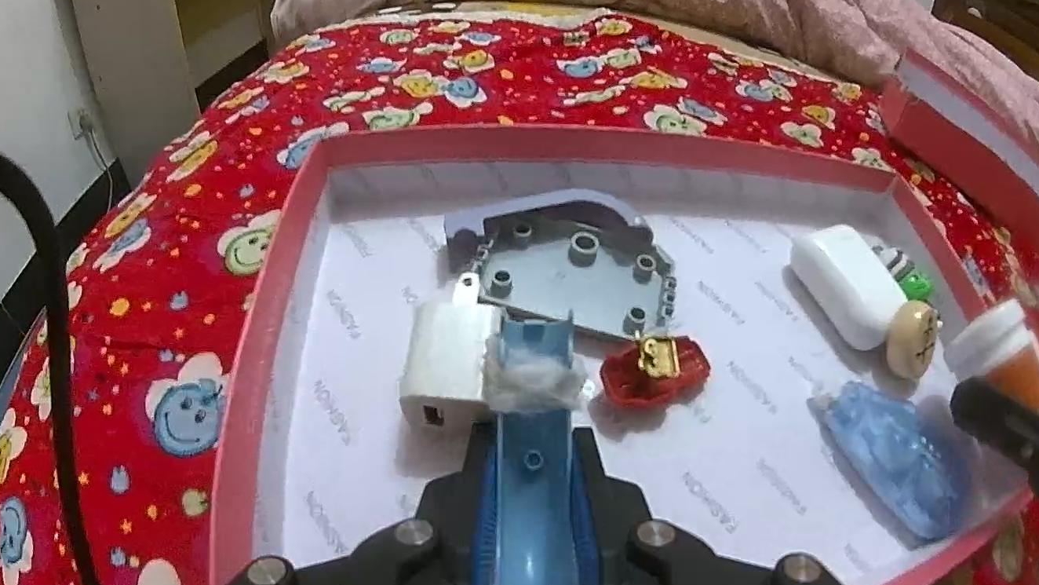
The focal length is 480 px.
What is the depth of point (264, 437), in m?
0.110
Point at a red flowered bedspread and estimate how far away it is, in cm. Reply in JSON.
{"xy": [160, 288], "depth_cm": 15.1}
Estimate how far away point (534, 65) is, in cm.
31.5
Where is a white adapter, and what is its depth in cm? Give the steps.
Position in the image: (443, 377)
Edge pixels: (410, 345), (486, 354)
Size in pixels = √((486 - 410)² + (354 - 345)²) = 77 px
Physical size ≈ 1.9 cm
Depth = focal length · physical size / size in pixels = 480 · 1.9 / 77 = 11.8 cm
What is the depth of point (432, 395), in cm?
11.2
